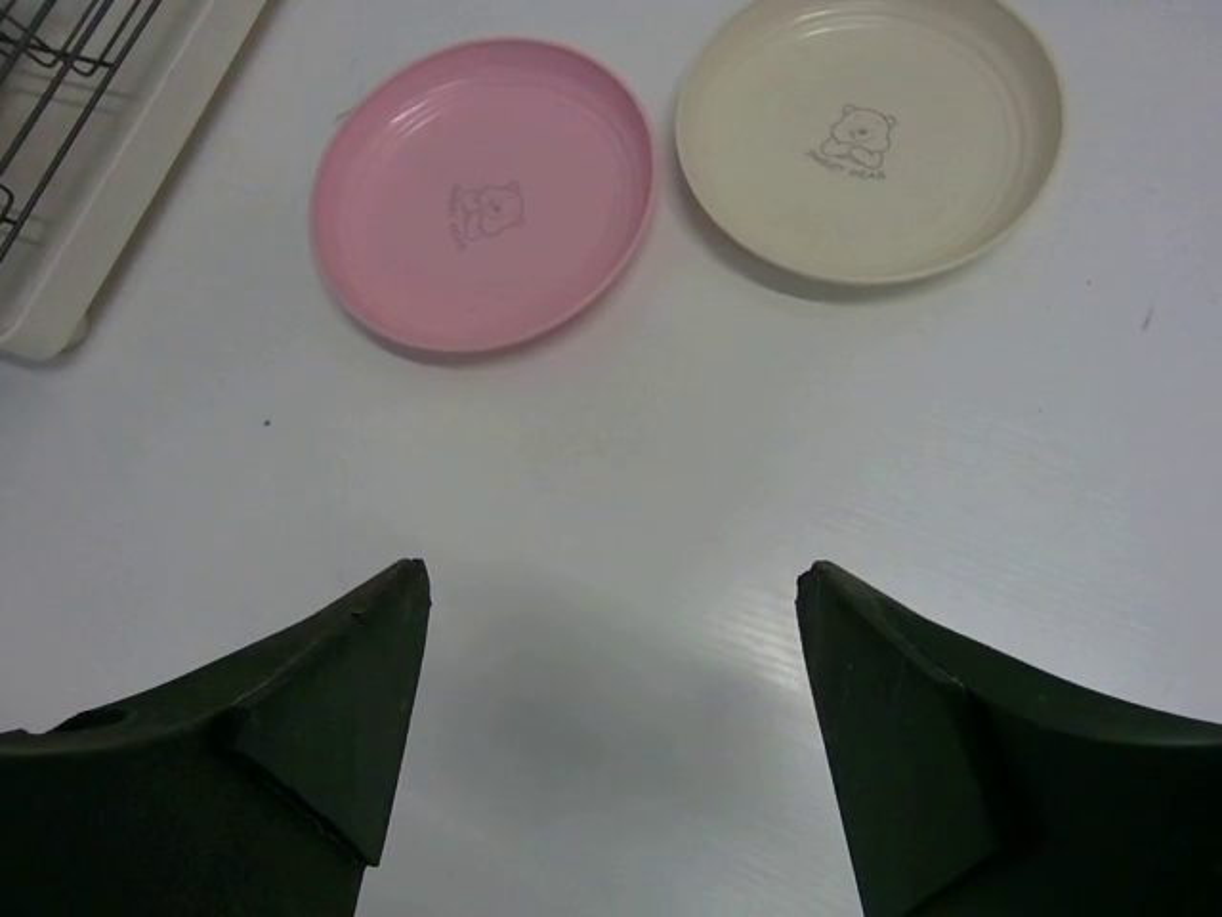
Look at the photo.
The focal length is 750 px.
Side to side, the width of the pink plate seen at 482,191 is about 197mm.
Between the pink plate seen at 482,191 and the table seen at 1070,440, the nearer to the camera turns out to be the table.
